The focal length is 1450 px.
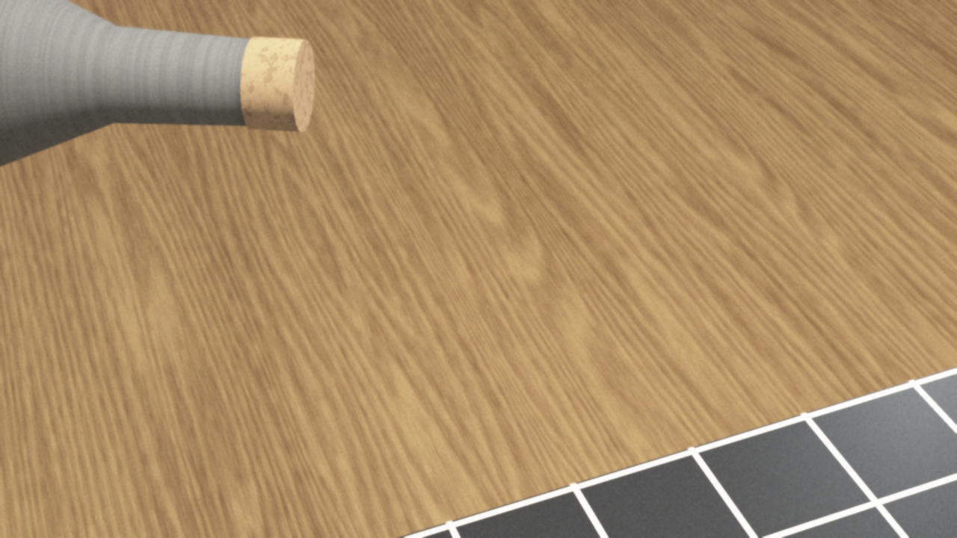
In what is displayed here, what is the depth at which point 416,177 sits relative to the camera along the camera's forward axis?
2429 millimetres

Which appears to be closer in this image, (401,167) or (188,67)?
(188,67)

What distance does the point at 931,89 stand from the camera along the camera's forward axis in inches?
102.20

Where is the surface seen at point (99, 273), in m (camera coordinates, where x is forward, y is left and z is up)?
(2.247, 0.590, -0.008)

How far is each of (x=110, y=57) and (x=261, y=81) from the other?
0.164ft

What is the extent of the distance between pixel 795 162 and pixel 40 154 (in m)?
1.301

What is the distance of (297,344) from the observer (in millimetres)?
2097

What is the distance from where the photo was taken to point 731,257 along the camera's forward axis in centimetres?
222.5

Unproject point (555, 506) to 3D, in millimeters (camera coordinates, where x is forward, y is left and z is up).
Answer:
(612, -32, -101)

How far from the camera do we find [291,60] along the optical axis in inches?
18.01

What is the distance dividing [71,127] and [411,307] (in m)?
1.687

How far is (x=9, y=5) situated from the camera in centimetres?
45.9

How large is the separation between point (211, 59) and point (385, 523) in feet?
4.627

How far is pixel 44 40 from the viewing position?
0.458 m

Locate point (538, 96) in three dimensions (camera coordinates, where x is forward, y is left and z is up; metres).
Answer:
(2.624, -0.109, 0.314)

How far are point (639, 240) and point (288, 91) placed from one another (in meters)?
1.837

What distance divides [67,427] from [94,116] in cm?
158.9

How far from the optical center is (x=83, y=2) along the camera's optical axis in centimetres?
298.1

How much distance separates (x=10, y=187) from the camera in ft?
8.031
